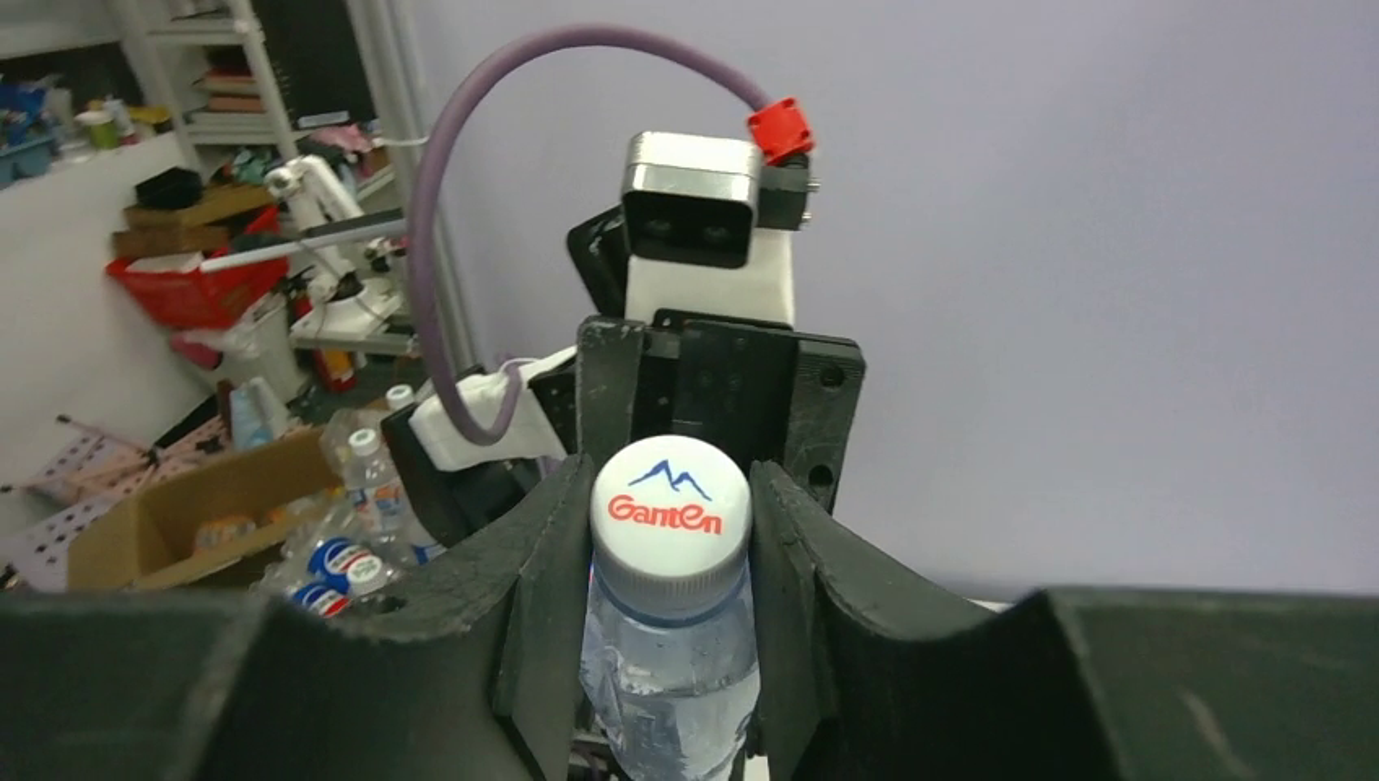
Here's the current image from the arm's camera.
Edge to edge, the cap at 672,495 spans 3 cm.
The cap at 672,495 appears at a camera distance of 13 cm.
